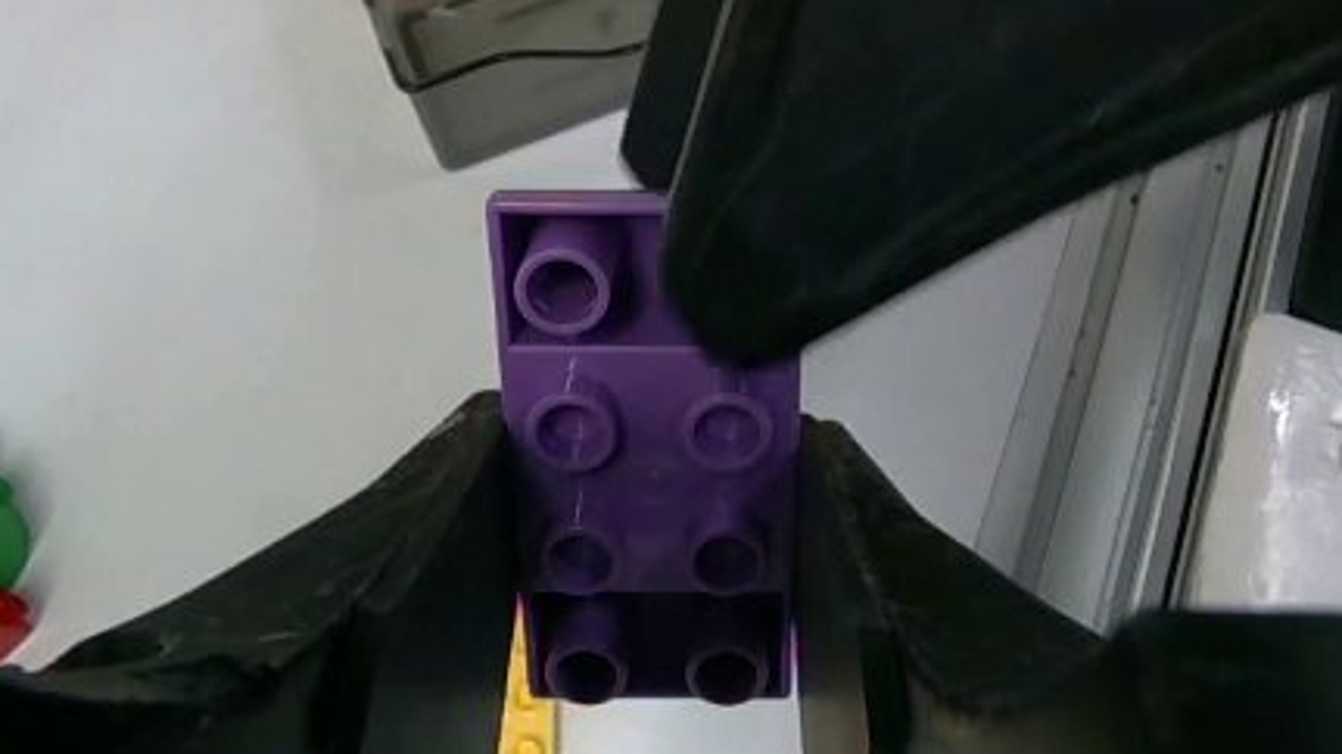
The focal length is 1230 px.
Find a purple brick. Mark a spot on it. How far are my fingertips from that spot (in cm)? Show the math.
Where the fingertips would meet: pixel (657, 441), depth ≈ 14.9 cm
Purple brick: pixel (655, 450), depth ≈ 12.5 cm
Forward = object depth - fingertip depth = 12.5 - 14.9 = -2.4 cm
Right of the fingertips ≈ 0.1 cm
Down from the fingertips ≈ -0.2 cm
Distance = sqrt(forward^2 + right^2 + down^2) = sqrt((-2.4)^2 + 0.1^2 + (-0.2)^2) = 2.4 cm
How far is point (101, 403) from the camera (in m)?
0.403
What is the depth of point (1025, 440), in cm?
40.7
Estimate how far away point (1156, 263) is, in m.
0.439
